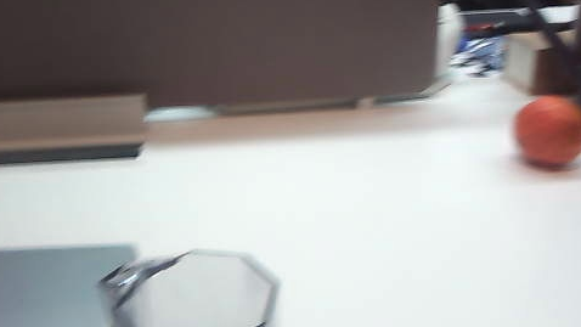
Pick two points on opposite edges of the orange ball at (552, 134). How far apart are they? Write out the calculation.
Real size ≈ 8.4 cm
Edge pixels: (552, 95), (552, 169)
Apparent size = 169 - 95 = 74 px
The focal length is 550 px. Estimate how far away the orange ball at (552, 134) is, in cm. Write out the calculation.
Depth = focal length * real size / apparent size = 550 * 8.4 / 74 = 62.4 cm
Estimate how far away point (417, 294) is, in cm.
42.7
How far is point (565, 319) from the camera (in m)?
0.396
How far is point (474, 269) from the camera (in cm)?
45.4
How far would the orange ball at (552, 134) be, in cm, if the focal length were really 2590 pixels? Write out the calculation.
Depth = focal length * real size / apparent size = 2590 * 8.4 / 74 = 294.0 cm
